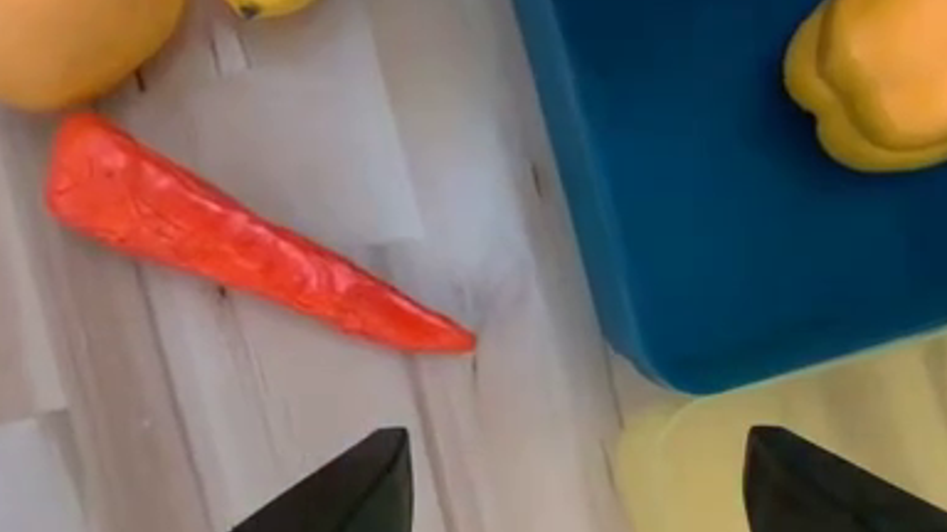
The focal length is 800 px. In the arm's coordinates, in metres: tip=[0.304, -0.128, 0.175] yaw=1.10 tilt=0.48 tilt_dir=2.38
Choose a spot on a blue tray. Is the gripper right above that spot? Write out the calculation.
Blue tray: at (773, 262)
Going straight down, the gripper lands at: (463, 433)
Offset right in the picture ≈ 0.116 m
Offset up in the picture ≈ 0.065 m
Picture right, in the arm's axes = (cos(yaw), sin(yaw)) = (cos(1.10), sin(1.10)) = (0.454, 0.891)
Picture up, in the arm's axes = (-sin(yaw), cos(yaw)) = (-0.891, 0.454)
Move = offset right · picture right + offset up · picture up = 0.116 · (0.454, 0.891) + 0.065 · (-0.891, 0.454) = (-0.005, 0.133) m
Goal = tip + move = (0.304, -0.128) + (-0.005, 0.133) = (0.299, 0.005) m
Length of the move = √((-0.005)² + 0.133²) = 0.133 m
Lined up (within 0.02 m)? 0.133 ≥ 0.02, so no
